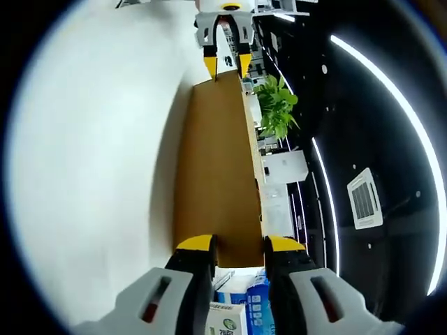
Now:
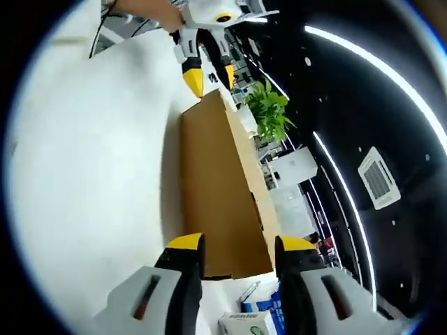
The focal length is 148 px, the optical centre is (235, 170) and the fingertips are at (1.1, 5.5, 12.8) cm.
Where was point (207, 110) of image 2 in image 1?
[221, 89]
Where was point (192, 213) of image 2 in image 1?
[185, 199]
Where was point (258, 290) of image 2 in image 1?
[233, 281]
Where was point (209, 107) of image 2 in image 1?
[223, 86]
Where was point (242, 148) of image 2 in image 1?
[252, 137]
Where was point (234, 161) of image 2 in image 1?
[245, 150]
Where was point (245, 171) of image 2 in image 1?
[253, 162]
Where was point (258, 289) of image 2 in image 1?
[232, 280]
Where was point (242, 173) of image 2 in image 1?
[250, 163]
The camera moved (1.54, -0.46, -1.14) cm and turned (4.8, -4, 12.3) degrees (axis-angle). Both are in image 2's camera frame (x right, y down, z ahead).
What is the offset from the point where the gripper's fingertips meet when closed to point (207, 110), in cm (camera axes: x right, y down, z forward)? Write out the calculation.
In image 1: (221, 89)
Lens distortion: too large to triangulate
Estimated depth ≈ 23.4 cm
Right of the camera ≈ -4.8 cm
Down from the camera ≈ -10.2 cm
Offset = (right, down, depth) - fingertips = (-4.8, -10.2, 23.4) - (1.1, 5.5, 12.8) = (-5.9, -15.7, 10.6) cm
Is that point where the fingertips would close? no
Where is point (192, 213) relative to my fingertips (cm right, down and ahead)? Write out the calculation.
In image 1: (185, 199)
Lens distortion: too large to triangulate
Estimated depth ≈ 16.8 cm
Right of the camera ≈ -5.2 cm
Down from the camera ≈ 5.3 cm
Offset = (right, down, depth) - fingertips = (-5.2, 5.3, 16.8) - (1.1, 5.5, 12.8) = (-6.3, -0.2, 4.0) cm
Is that point where the fingertips would close? no
